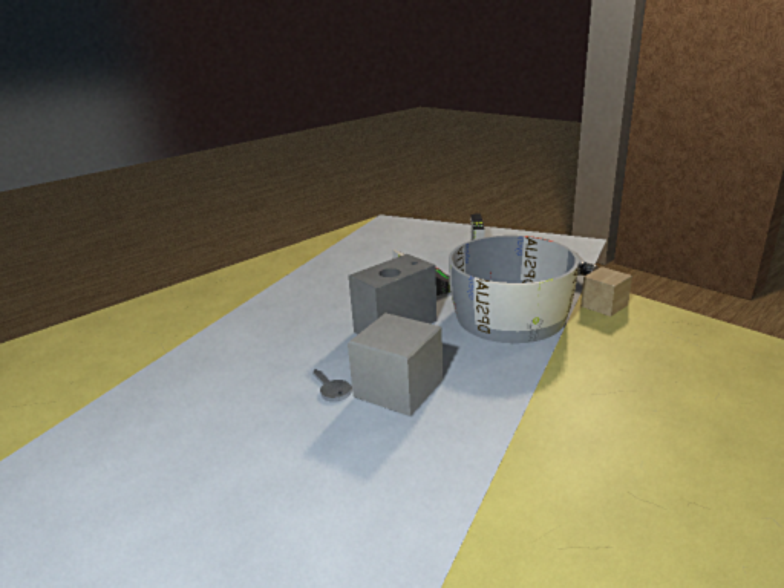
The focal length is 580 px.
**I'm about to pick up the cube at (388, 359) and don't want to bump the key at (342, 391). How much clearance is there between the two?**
4 mm

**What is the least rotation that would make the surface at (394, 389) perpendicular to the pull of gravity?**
90°

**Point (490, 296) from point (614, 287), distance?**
119 mm

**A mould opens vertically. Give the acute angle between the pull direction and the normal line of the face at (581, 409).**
0°

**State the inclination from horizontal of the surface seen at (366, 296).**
90°

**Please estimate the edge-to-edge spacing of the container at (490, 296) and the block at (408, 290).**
12 mm

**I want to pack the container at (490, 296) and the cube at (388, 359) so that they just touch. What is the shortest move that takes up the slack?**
64 mm

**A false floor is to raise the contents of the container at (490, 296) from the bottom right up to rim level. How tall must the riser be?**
54 mm

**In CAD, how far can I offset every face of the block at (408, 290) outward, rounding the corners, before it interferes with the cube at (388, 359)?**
28 mm

